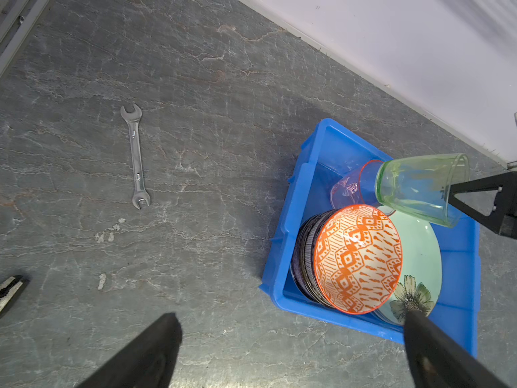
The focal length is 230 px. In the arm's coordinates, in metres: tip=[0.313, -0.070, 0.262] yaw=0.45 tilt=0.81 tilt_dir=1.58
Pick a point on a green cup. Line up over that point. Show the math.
Green cup: pixel (417, 188)
Spot straight below the gripper: (209, 281)
Offset right in the image ≈ 0.213 m
Offset up in the image ≈ 0.104 m
Image right, in the arm's axes = (cos(yaw), sin(yaw)) = (cos(0.45), sin(0.45)) = (0.900, 0.435)
Image up, in the arm's axes = (-sin(yaw), cos(yaw)) = (-0.435, 0.900)
Move = offset right × image right + offset up × image up = 0.213 × (0.900, 0.435) + 0.104 × (-0.435, 0.900) = (0.146, 0.186) m
New position = tip + move = (0.313, -0.070) + (0.146, 0.186) = (0.459, 0.116) m
Distance to move = √(0.146² + 0.186²) = 0.236 m
Already lined up (within 0.02 m)? 0.236 ≥ 0.02, so no
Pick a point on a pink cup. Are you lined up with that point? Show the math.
Pink cup: pixel (347, 189)
Spot straight below the gripper: (209, 281)
Offset right in the image ≈ 0.186 m
Offset up in the image ≈ 0.123 m
Image right, in the arm's axes = (cos(yaw), sin(yaw)) = (cos(0.45), sin(0.45)) = (0.900, 0.435)
Image up, in the arm's axes = (-sin(yaw), cos(yaw)) = (-0.435, 0.900)
Move = offset right × image right + offset up × image up = 0.186 × (0.900, 0.435) + 0.123 × (-0.435, 0.900) = (0.114, 0.192) m
New position = tip + move = (0.313, -0.070) + (0.114, 0.192) = (0.427, 0.122) m
Distance to move = √(0.114² + 0.192²) = 0.223 m
Lined up (within 0.02 m)? 0.223 ≥ 0.02, so no
